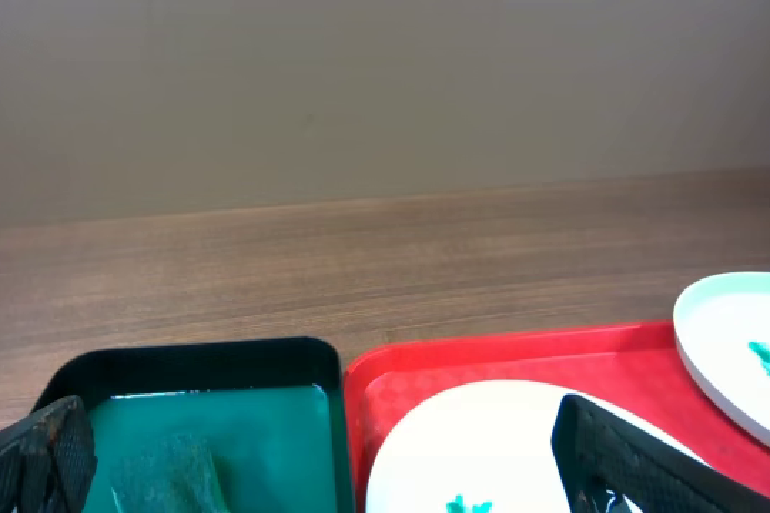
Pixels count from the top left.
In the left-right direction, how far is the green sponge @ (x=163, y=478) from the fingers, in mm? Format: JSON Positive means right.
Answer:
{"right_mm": -92}
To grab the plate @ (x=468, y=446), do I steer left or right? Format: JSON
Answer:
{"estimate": "right"}
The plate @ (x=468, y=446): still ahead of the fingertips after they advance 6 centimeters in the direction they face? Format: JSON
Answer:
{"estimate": true}
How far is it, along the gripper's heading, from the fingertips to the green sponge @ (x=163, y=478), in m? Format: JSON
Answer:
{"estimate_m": 0.110}
